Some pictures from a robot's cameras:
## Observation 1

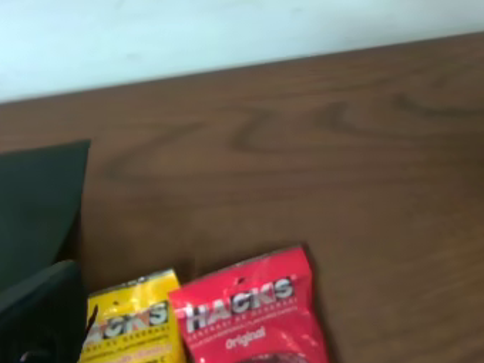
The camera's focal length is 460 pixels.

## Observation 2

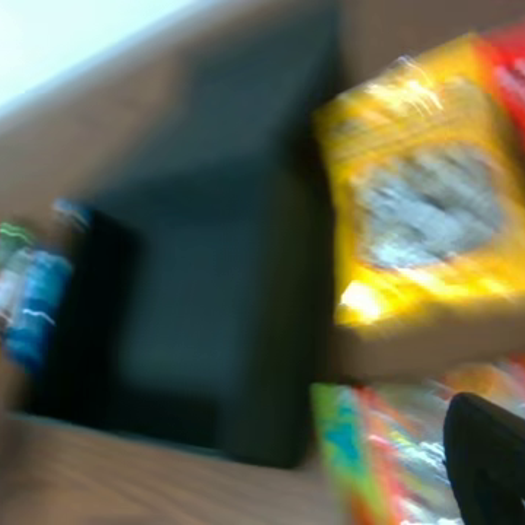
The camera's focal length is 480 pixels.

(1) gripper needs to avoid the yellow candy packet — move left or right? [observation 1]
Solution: right
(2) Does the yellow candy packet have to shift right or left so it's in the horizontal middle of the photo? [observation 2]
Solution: left
